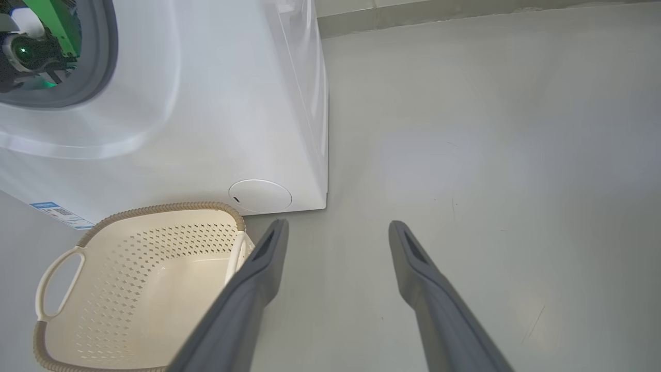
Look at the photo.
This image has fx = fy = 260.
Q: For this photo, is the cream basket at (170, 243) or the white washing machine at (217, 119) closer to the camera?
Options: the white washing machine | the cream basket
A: the white washing machine
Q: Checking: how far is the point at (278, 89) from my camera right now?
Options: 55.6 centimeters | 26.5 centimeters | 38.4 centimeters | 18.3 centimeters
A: 26.5 centimeters
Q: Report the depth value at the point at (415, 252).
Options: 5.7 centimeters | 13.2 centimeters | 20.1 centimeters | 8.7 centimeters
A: 8.7 centimeters
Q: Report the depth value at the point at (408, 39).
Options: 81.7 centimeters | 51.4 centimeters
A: 81.7 centimeters
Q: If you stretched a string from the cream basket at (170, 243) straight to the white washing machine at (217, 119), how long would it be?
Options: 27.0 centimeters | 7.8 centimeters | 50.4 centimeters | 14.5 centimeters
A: 27.0 centimeters
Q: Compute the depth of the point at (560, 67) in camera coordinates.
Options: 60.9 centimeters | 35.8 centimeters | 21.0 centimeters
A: 60.9 centimeters
